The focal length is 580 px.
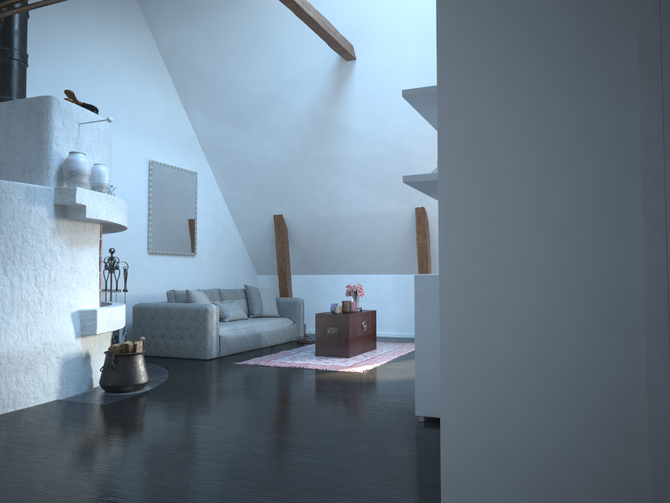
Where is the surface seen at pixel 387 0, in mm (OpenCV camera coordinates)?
(578, -2753, 6367)

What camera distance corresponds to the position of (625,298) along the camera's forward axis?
104 centimetres

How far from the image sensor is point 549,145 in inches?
48.2

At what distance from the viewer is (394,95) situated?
277 inches

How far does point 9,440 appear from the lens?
323 centimetres

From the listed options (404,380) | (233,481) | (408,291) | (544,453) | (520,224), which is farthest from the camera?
(408,291)

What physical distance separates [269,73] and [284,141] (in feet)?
3.19

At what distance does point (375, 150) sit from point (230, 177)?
2.34 m

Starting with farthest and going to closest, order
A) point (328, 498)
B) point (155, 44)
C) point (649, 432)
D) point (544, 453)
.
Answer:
point (155, 44)
point (328, 498)
point (544, 453)
point (649, 432)

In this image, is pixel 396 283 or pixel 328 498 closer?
pixel 328 498

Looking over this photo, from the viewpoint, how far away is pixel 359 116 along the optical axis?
737 centimetres

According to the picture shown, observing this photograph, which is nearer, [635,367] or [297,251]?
[635,367]

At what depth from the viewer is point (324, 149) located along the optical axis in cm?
783

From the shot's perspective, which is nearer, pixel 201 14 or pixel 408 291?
pixel 201 14

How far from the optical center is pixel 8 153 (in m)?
4.58

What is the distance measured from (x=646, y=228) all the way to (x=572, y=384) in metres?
0.35

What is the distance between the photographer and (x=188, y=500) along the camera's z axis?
2356 millimetres

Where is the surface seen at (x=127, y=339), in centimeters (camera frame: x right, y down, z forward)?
(-252, 107, 703)

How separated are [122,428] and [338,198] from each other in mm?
5313

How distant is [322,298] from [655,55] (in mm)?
8468

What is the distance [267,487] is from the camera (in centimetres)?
250

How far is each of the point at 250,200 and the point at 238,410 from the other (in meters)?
5.25

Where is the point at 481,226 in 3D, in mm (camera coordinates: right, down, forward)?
(365, -61, 1442)
